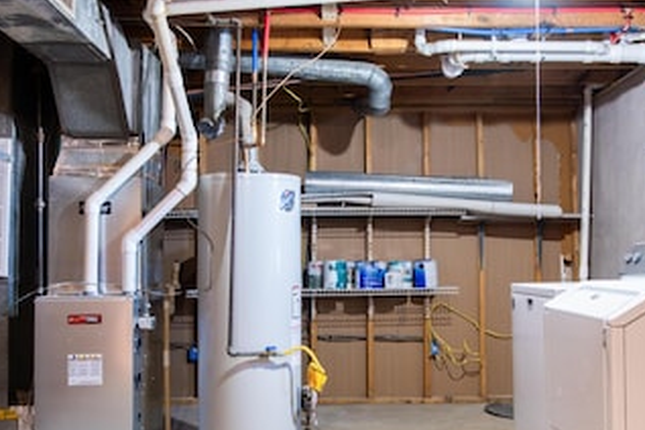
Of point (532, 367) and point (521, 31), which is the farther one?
point (521, 31)

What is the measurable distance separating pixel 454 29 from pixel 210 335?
2117 mm

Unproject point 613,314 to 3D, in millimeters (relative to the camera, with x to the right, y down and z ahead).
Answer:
(864, 297, 1876)

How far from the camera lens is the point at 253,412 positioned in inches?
127

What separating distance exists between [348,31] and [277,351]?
1.90m

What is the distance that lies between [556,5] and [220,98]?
1.88 meters

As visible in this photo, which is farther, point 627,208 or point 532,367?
point 627,208

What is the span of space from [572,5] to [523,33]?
1.05ft

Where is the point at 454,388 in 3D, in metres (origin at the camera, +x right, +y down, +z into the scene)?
(1.04, 1.36, 4.95)

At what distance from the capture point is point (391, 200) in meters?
4.68

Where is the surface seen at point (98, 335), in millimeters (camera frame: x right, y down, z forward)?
(-1086, 591, 3180)

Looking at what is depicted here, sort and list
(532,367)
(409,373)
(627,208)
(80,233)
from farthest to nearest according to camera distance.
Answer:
(409,373) > (627,208) > (80,233) > (532,367)

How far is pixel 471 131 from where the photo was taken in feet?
17.1

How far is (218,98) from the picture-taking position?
144 inches

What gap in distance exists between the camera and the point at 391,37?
3899 millimetres

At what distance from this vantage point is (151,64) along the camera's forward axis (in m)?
3.80

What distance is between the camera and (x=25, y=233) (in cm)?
355

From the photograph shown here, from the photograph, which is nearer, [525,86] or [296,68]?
[296,68]

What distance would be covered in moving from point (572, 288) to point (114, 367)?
2.16 metres

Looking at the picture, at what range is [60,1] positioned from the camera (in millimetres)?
2667

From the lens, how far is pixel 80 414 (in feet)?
10.4

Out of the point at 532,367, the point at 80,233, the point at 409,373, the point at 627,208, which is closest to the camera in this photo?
the point at 532,367

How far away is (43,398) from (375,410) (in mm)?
2377
